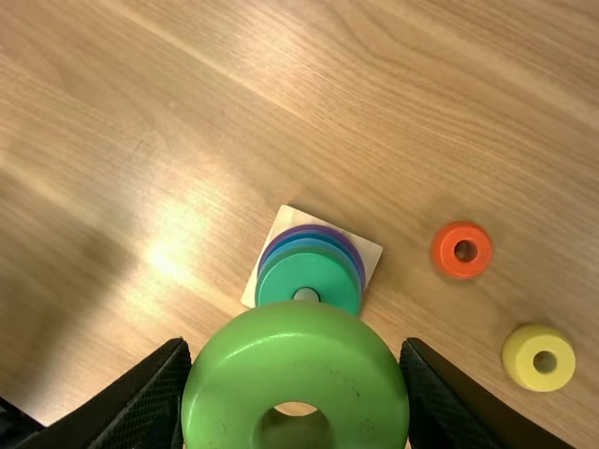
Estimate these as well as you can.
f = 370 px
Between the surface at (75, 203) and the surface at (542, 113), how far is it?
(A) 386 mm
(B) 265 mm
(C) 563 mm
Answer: (A)
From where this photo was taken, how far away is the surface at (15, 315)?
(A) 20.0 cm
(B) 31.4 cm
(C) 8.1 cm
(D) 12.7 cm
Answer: (B)
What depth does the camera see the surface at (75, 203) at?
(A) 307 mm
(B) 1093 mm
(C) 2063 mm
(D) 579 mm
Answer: (A)
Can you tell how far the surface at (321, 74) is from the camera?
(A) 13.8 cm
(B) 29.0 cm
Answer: (B)
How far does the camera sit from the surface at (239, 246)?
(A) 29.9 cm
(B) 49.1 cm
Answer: (A)
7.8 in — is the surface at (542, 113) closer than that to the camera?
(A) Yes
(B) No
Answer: (B)
